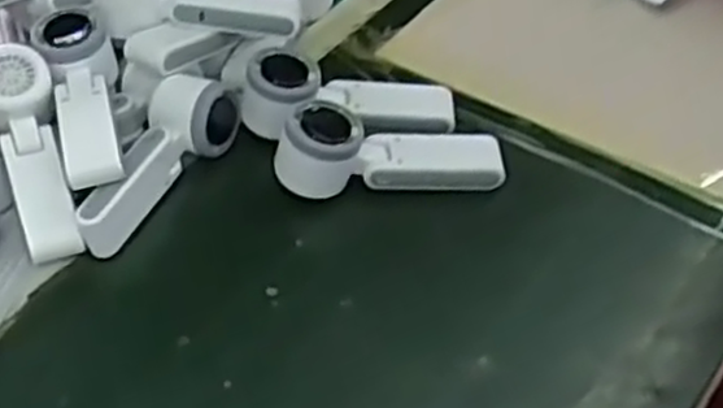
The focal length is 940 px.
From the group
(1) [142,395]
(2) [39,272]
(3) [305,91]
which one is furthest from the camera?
(3) [305,91]

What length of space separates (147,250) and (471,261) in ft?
0.768

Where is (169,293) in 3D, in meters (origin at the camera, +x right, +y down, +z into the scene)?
(-0.135, 0.062, 0.652)

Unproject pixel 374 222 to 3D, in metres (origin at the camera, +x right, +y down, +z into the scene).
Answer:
(0.009, 0.014, 0.691)

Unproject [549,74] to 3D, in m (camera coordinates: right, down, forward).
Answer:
(0.184, -0.126, 0.943)

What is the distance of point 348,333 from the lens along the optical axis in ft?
2.058

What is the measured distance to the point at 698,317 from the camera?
610mm

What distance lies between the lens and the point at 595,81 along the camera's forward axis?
0.914 m

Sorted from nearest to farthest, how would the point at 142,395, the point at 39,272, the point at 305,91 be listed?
the point at 142,395 < the point at 39,272 < the point at 305,91

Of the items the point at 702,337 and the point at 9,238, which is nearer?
the point at 702,337

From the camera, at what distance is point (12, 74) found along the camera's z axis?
0.681 metres

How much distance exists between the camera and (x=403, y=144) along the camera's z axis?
0.720 metres

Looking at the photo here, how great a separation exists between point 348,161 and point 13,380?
0.914 feet

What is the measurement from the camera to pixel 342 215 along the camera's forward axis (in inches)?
27.41

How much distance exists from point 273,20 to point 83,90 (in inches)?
6.18

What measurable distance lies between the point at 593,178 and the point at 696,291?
0.111 metres

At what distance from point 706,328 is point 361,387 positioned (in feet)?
0.723

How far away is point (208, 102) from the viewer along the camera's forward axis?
0.706 m

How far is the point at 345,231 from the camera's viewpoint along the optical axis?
2.247 feet

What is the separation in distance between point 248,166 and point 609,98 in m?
0.376

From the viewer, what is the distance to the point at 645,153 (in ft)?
2.936

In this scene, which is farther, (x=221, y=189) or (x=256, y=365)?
(x=221, y=189)

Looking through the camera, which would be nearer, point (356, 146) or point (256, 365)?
point (256, 365)
